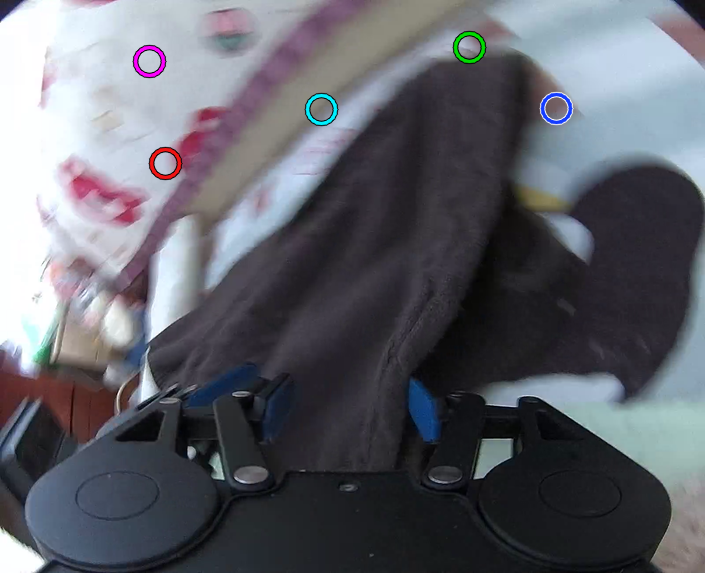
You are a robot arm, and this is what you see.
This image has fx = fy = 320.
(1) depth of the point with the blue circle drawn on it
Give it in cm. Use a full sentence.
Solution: The distance from the camera to the point with the blue circle drawn on it is 17 cm.
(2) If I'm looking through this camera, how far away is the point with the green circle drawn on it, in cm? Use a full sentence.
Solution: From where the picture was taken, the point with the green circle drawn on it is about 26 cm away.
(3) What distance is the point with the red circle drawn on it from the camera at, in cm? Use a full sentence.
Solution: The estimated depth of the point with the red circle drawn on it from the camera is 52 cm.
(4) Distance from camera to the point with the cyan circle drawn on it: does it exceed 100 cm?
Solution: no
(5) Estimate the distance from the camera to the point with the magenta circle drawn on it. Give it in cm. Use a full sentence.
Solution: The camera sees the point with the magenta circle drawn on it at a depth of 32 cm.
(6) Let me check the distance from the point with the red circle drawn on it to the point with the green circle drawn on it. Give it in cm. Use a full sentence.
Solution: As the crow flies, the point with the red circle drawn on it to the point with the green circle drawn on it is 55 cm.
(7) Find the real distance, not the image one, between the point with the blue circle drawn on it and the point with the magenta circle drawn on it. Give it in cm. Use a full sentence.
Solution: Taking depth into account, the point with the blue circle drawn on it and the point with the magenta circle drawn on it are 52 cm apart.
